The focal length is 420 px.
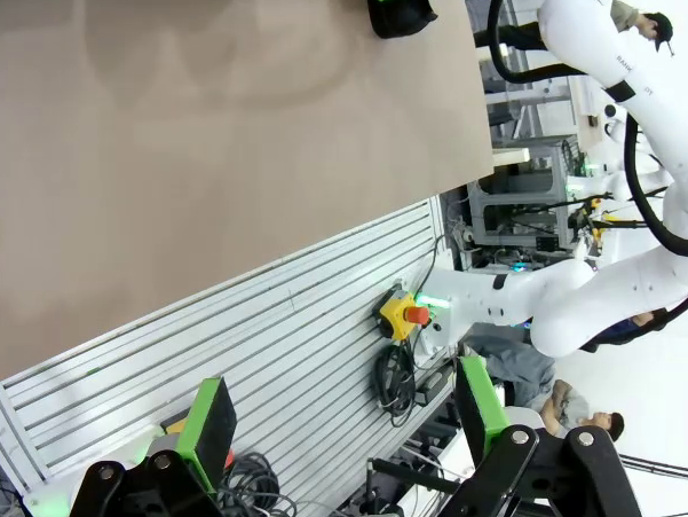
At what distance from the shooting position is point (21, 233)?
28.3 centimetres

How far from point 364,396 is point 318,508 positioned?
26.6cm

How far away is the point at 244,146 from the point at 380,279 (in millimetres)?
494

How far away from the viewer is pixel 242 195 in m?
0.459

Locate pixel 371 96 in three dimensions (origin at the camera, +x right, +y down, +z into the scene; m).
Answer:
(0.044, -0.253, 0.620)

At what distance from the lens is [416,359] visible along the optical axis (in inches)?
38.02

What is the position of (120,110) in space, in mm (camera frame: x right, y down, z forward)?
(-215, -143, 345)

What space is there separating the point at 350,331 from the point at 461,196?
2.129m

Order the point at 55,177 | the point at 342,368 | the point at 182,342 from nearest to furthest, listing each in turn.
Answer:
1. the point at 55,177
2. the point at 182,342
3. the point at 342,368

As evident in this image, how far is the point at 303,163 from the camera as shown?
0.525 m

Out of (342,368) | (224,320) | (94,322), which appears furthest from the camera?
(342,368)

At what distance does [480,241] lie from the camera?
105.97 inches

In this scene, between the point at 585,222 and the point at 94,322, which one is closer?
the point at 94,322

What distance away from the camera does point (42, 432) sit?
1.297ft

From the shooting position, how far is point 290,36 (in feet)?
1.616

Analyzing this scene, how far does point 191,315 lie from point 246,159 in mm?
246

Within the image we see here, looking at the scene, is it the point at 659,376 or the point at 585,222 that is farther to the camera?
the point at 659,376

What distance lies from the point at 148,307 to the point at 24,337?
0.130m

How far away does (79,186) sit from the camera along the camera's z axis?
32.3 centimetres

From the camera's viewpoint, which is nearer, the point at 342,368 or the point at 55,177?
the point at 55,177

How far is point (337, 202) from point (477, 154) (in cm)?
50.0

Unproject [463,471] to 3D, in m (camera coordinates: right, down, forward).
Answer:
(0.322, 0.571, 0.989)

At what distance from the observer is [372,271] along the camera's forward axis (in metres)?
0.856
